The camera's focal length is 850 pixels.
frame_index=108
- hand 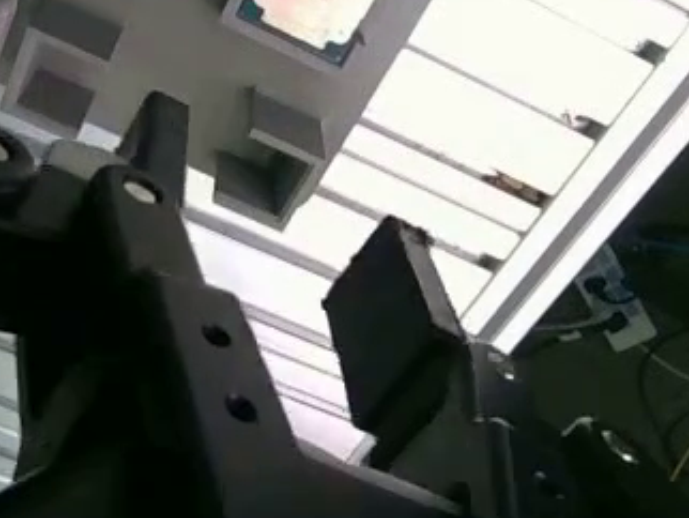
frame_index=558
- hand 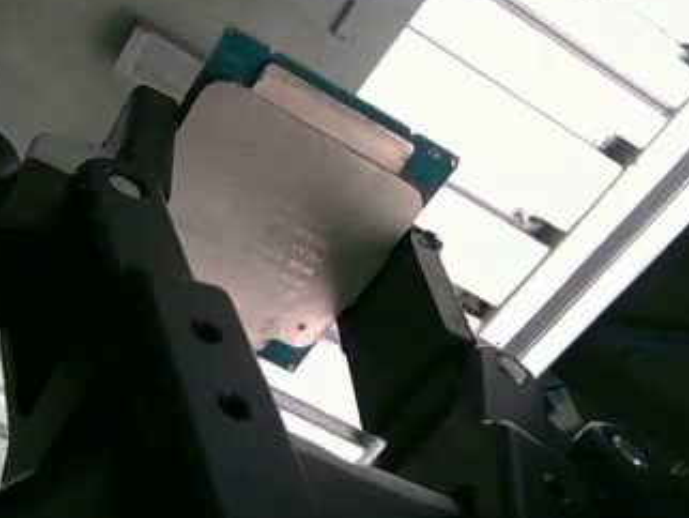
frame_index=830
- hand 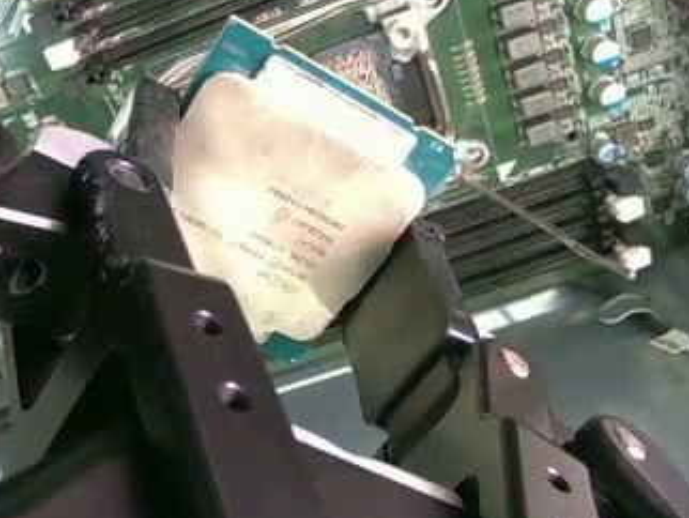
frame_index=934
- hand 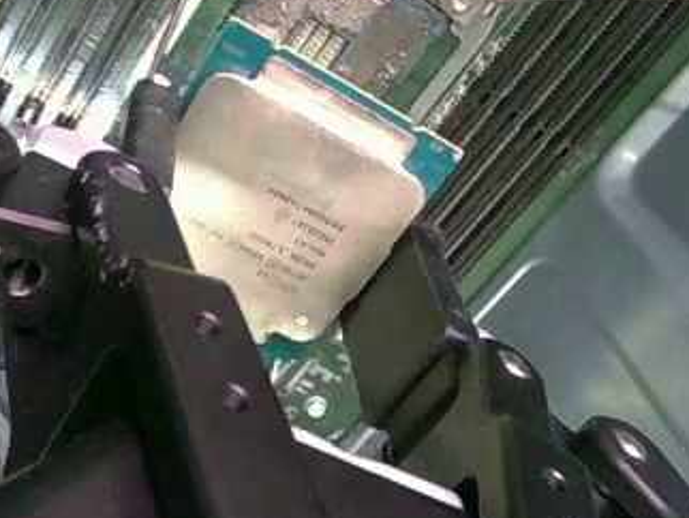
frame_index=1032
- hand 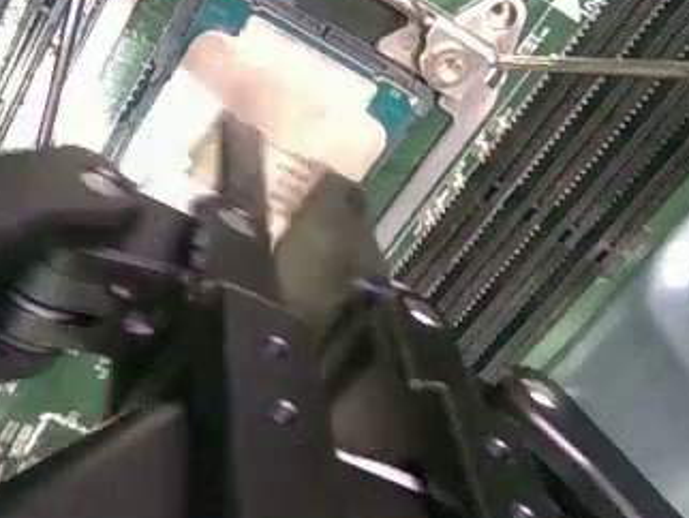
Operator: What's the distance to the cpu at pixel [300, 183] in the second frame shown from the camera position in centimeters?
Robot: 14
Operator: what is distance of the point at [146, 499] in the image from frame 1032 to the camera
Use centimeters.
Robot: 7
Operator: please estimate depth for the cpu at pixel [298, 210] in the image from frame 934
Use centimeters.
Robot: 14
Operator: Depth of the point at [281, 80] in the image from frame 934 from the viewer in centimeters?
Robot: 13
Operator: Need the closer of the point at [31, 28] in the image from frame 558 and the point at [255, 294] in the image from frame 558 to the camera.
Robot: point at [255, 294] in the image from frame 558
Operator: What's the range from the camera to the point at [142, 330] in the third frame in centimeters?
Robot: 8
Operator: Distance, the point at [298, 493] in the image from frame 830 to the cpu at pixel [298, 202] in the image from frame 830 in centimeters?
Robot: 8
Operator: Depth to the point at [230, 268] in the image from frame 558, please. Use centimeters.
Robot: 15
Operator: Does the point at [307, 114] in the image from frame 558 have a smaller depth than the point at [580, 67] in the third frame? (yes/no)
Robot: yes
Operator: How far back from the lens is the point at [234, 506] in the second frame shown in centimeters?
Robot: 7
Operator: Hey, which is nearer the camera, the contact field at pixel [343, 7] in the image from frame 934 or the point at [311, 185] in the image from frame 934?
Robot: point at [311, 185] in the image from frame 934
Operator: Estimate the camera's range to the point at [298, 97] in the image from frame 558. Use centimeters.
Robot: 13
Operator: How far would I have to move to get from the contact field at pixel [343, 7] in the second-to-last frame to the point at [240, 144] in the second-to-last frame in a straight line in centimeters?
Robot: 11
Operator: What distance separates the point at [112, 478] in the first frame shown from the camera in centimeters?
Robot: 7
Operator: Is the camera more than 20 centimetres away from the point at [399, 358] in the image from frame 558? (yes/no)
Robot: no
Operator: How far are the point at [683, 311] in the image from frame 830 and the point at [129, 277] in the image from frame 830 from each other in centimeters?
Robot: 25
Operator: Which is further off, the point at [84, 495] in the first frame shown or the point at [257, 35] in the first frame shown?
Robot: point at [257, 35] in the first frame shown
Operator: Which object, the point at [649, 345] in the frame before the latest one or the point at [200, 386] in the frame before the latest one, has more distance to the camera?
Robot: point at [649, 345] in the frame before the latest one
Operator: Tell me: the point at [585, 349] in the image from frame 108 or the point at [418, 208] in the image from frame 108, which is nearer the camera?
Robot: point at [418, 208] in the image from frame 108
